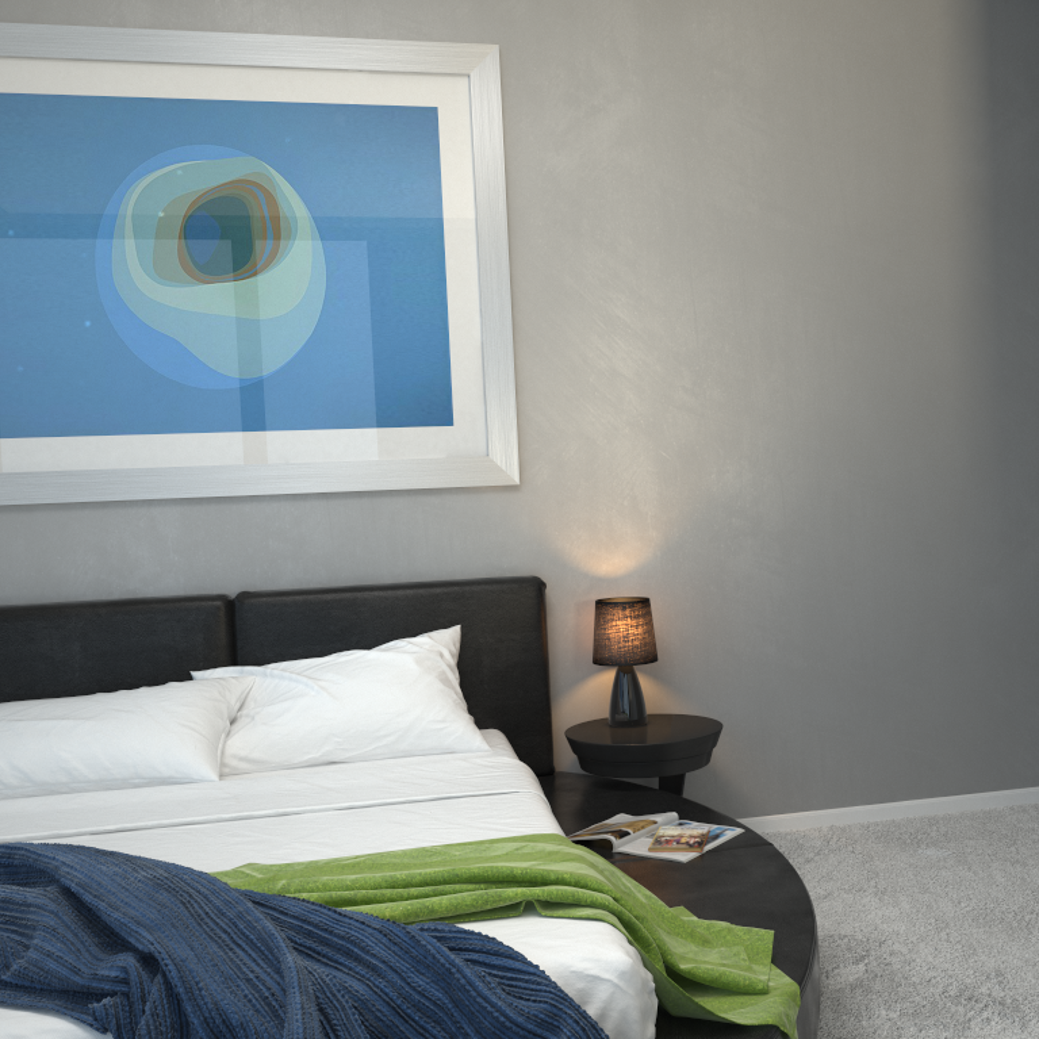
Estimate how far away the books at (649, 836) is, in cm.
310.4
